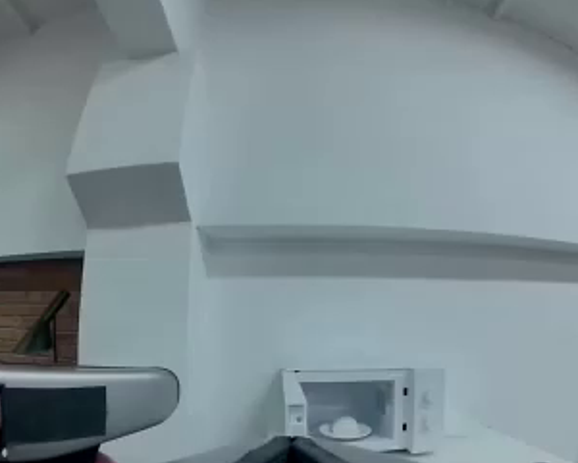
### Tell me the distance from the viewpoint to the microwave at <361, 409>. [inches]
roughly 34.8 in

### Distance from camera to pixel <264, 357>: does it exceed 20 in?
yes

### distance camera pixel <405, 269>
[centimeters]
roughly 110.7 cm

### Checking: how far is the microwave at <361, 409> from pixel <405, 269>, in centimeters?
roughly 57.2 cm

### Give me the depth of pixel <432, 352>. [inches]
roughly 39.1 in

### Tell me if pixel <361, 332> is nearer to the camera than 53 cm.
no

